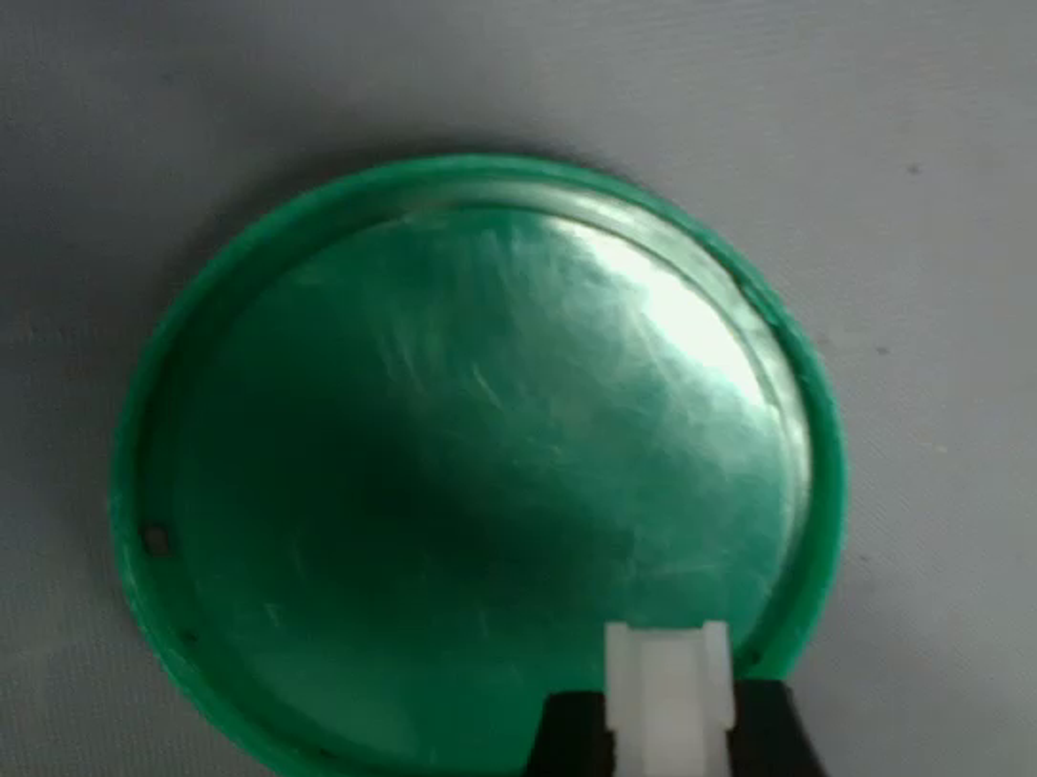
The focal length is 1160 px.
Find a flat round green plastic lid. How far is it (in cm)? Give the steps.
Position in the image: (478, 476)
Edges: (145, 638), (786, 311)
Apparent span = √((786 - 145)² + (638 - 311)²) = 720 px
Physical span ≈ 8.7 cm
Distance from the camera = focal length × physical span / apparent span = 1160 × 8.7 / 720 = 14.0 cm
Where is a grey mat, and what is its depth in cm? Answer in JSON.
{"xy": [1032, 285], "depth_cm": 14.7}
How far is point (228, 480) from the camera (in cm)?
13.9
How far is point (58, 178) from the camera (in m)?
0.127
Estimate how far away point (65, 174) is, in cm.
12.7
